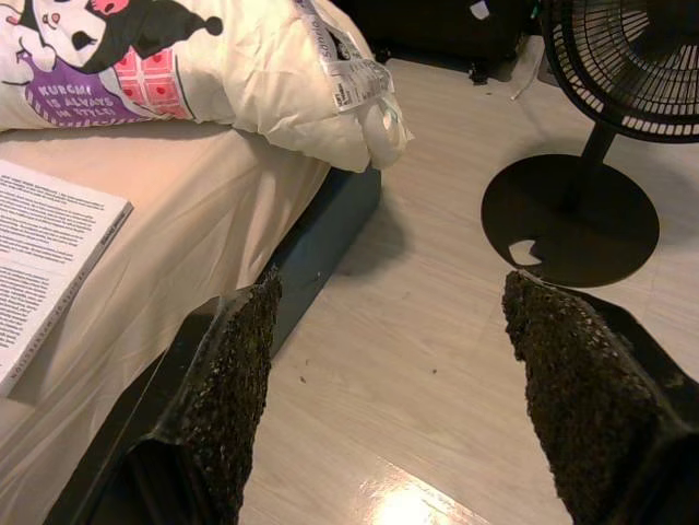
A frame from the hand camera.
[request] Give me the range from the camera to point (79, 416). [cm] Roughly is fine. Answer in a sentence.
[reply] Looking through the camera, point (79, 416) is about 41 centimetres away.
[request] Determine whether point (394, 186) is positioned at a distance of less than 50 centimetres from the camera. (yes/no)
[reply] no
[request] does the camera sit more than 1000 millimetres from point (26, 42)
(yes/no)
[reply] no
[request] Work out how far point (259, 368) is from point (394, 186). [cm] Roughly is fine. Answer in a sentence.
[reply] The segment joining point (259, 368) and point (394, 186) has a length of 94 centimetres.
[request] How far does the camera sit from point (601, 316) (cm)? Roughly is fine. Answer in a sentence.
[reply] The distance from the camera to point (601, 316) is 8 centimetres.
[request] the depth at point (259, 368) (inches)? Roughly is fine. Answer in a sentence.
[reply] Looking through the camera, point (259, 368) is about 4 inches away.
